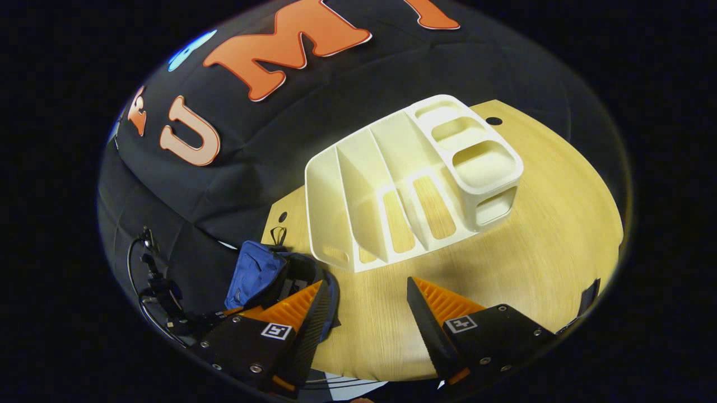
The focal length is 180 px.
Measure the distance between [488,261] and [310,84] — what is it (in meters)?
0.56

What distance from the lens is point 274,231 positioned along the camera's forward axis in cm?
67.4

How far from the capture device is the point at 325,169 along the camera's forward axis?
15.10 inches

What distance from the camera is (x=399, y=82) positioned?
0.35 m

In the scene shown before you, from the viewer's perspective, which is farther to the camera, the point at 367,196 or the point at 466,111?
the point at 367,196

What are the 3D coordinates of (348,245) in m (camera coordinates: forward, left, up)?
(0.369, 0.023, -0.098)

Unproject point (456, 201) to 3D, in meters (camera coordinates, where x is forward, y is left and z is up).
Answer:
(0.316, -0.189, 0.008)

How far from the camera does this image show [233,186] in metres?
0.62

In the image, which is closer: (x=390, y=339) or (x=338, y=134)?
(x=390, y=339)

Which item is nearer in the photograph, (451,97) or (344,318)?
(451,97)

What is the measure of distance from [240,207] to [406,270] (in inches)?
31.44

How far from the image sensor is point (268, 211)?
0.83 metres

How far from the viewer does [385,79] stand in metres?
0.34

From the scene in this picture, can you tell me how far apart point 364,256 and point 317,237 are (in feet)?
0.40

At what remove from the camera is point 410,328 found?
226mm

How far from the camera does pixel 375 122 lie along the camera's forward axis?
0.30 m

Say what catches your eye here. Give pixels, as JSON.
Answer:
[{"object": "bookshelf", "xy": [392, 190]}, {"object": "wooden table", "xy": [548, 224]}, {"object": "schoolbag", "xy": [257, 271]}]

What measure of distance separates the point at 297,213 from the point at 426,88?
0.63 meters
